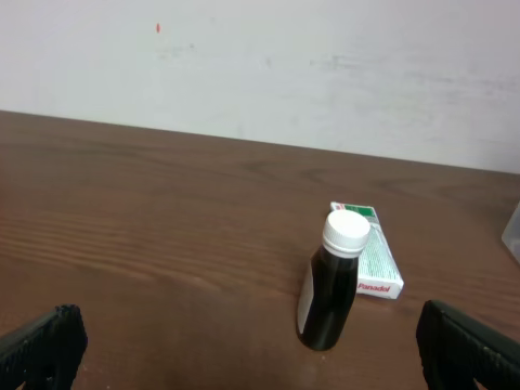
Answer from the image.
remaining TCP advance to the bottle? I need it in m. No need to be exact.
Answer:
0.12
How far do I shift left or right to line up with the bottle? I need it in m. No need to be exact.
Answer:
right by 0.06
